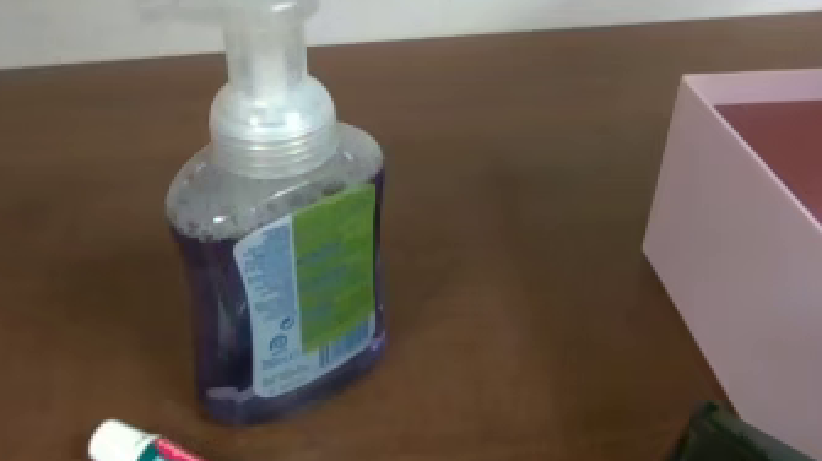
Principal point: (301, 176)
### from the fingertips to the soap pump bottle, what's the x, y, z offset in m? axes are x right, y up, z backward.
(-0.006, 0.029, -0.160)

